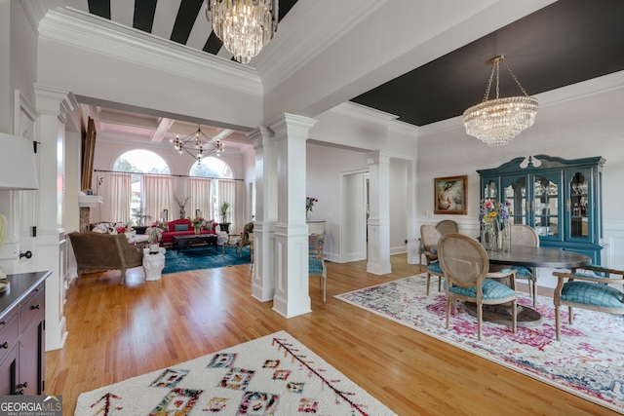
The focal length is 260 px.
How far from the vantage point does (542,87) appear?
394 cm

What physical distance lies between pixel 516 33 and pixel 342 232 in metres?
4.55

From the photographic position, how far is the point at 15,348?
1.25 meters

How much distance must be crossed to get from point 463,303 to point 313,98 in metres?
3.09

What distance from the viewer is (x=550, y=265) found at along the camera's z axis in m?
2.42

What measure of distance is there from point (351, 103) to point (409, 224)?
123 inches

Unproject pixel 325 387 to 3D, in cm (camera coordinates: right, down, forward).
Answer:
(9, 128, 189)

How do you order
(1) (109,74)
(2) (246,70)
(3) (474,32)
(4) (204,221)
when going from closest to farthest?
(3) (474,32) < (1) (109,74) < (2) (246,70) < (4) (204,221)

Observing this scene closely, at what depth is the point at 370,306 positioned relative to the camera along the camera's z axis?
3449 millimetres

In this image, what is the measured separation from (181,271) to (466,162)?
6118 mm

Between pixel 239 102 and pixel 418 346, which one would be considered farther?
pixel 239 102

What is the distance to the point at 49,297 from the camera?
7.82 feet

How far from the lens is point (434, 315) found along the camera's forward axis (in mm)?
3127

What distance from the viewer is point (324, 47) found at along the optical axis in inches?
103

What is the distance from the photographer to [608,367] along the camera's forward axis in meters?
2.12

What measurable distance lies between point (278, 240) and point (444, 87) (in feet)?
10.7

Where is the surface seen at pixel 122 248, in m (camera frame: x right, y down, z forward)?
(-3.29, 0.71, 4.59)

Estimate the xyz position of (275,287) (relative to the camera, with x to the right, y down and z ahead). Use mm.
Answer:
(-477, 1043, 3453)

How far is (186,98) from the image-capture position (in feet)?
10.0

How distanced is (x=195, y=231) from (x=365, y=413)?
23.1 feet

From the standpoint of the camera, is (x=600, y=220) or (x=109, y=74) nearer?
(x=109, y=74)

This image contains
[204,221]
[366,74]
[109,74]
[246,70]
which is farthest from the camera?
[204,221]

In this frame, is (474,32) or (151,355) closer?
(474,32)
